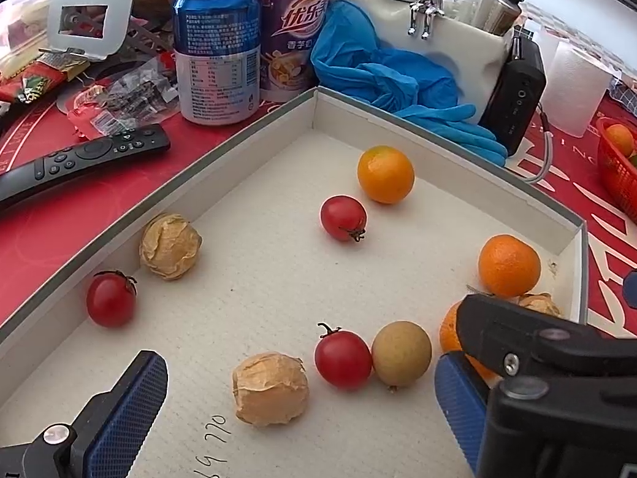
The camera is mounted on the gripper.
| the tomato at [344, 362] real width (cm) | 2.4 |
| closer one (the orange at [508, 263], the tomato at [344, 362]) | tomato |
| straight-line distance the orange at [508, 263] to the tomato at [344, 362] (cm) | 9.9 |
